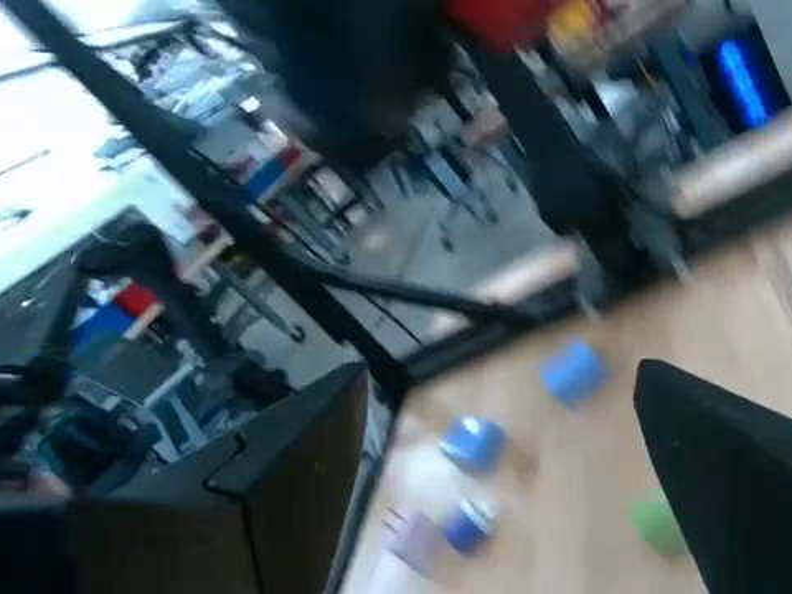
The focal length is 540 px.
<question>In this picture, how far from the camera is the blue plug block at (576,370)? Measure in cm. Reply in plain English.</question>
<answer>Relative to the camera, the blue plug block at (576,370) sits at a depth of 51.8 centimetres.</answer>
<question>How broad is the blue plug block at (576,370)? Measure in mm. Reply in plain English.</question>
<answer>A gripper closing on the blue plug block at (576,370) needs an opening of about 59 millimetres.</answer>
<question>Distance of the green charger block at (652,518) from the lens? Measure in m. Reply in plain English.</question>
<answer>Seen from the camera, the green charger block at (652,518) lies at a depth of 0.353 metres.</answer>
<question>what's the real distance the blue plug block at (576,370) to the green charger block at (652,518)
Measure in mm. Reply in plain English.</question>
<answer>The direct distance between the blue plug block at (576,370) and the green charger block at (652,518) works out to 182 millimetres.</answer>
